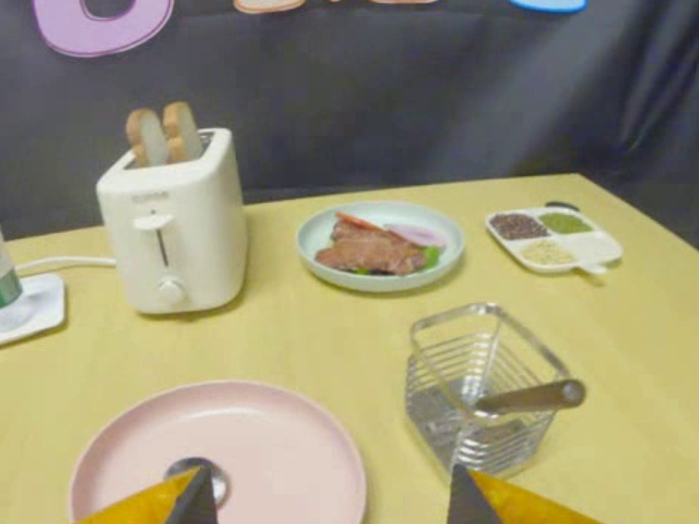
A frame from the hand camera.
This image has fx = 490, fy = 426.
### Given pixel [151, 203] and pixel [447, 315], return the one farther from the camera. Answer in JSON.
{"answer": "pixel [151, 203]"}

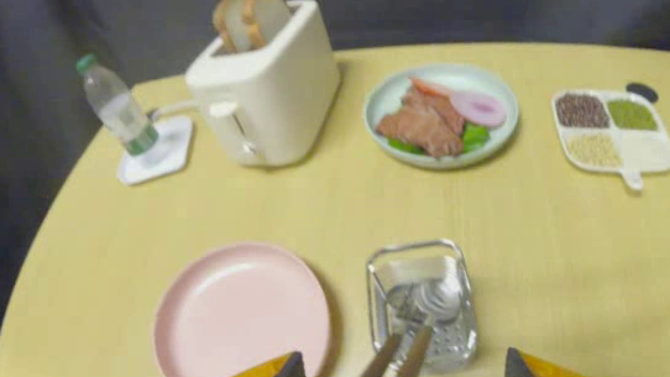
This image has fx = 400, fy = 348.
### Given pixel [113, 40] and pixel [501, 71], return the one farther from the camera. Answer in JSON.
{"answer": "pixel [113, 40]"}

